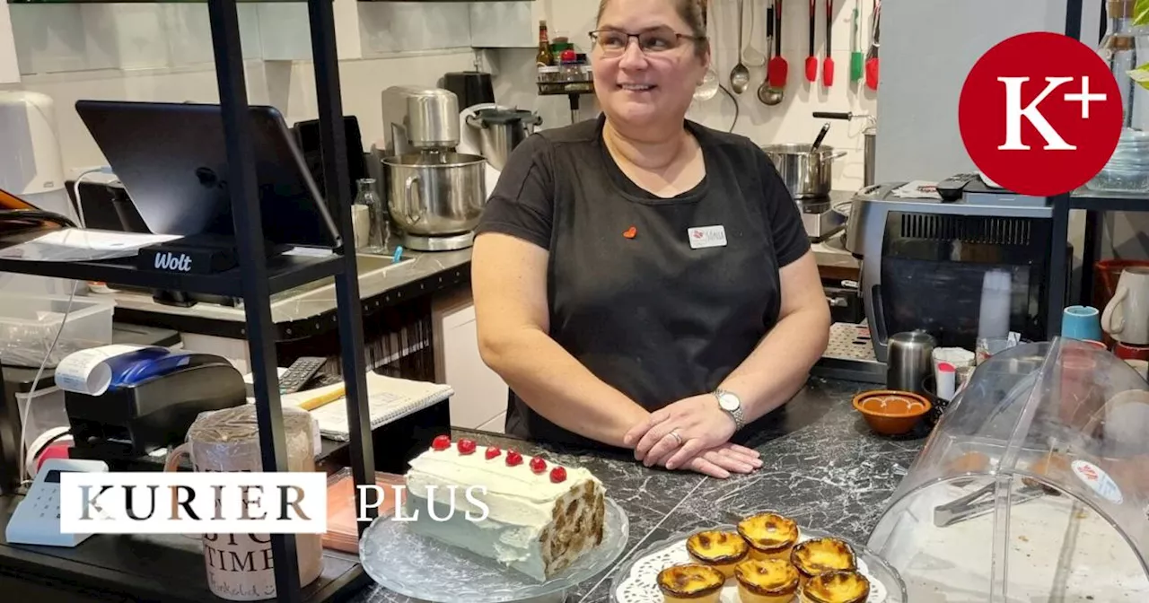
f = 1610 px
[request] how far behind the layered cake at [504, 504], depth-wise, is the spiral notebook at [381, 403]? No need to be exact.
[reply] 0.5 m.
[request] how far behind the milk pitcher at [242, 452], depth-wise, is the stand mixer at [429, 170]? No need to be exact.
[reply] 1.9 m.
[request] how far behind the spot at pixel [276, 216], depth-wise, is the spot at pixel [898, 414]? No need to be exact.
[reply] 0.5 m.
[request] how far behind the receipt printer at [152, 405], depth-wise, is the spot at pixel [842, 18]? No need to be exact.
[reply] 2.1 m.
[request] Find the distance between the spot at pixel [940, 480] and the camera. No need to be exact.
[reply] 1.9 m.
